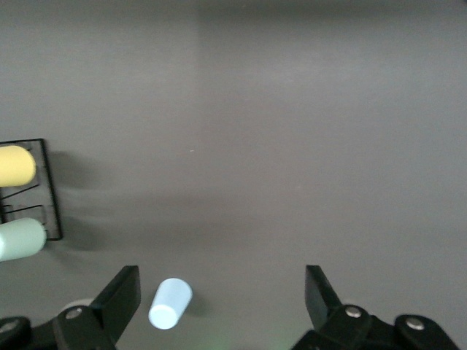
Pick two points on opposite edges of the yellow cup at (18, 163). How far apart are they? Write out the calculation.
Real size ≈ 7.4 cm
Edges: (18, 146), (18, 186)
Apparent size = 186 − 146 = 40 px
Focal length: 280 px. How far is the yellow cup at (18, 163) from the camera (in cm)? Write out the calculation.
Distance = focal length × real size ÷ apparent size = 280 × 7.4 ÷ 40 = 51.8 cm
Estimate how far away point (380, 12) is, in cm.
48.8
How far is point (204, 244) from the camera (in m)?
0.609
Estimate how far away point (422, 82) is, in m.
0.507
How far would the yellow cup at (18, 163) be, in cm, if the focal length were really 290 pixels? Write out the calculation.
Distance = focal length × real size ÷ apparent size = 290 × 7.4 ÷ 40 = 53.6 cm
